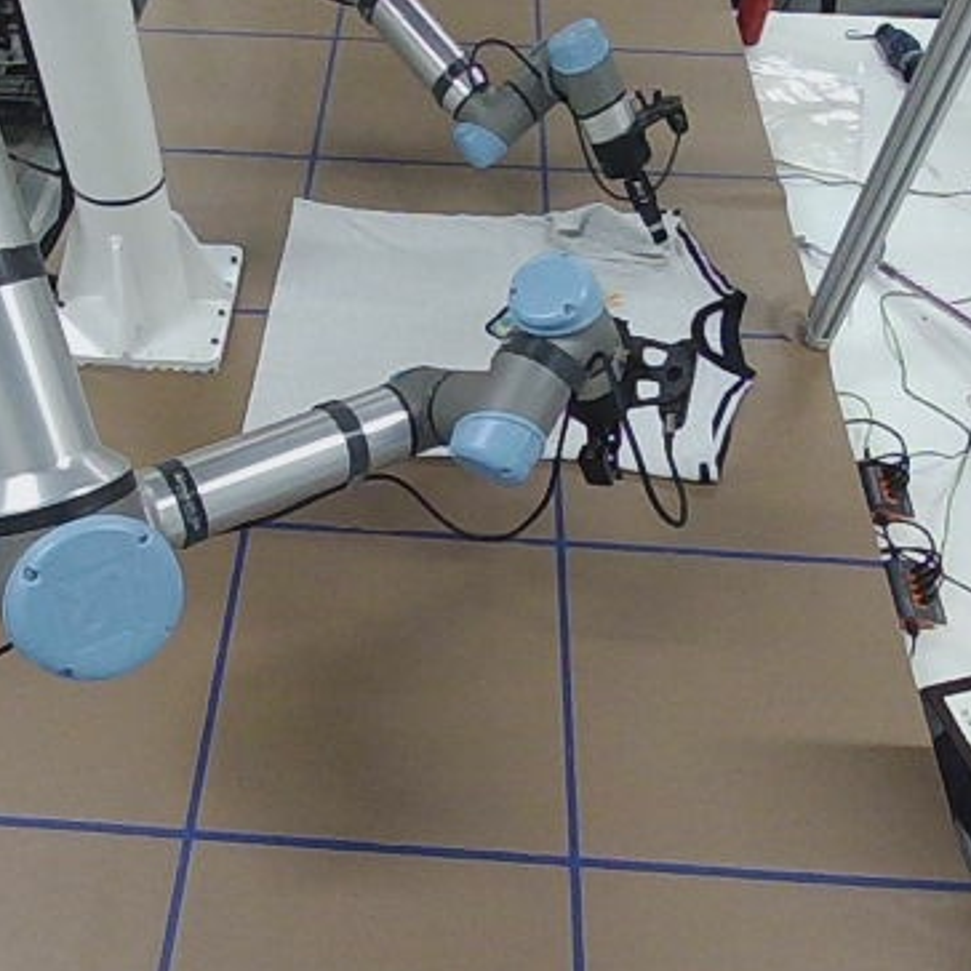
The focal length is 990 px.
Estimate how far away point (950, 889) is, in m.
0.98
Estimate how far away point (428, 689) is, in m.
1.12
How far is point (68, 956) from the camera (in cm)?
95.5
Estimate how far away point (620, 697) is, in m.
1.12
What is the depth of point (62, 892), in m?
0.99
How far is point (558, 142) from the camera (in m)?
1.75
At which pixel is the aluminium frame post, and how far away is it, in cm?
(942, 94), 111.7 cm
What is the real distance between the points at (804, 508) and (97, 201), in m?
1.00
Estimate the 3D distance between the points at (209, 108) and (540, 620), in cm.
119.5
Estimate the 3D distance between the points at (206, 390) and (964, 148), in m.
1.60
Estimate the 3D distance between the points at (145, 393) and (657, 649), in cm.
77.5
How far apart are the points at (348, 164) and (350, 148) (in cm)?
4.6
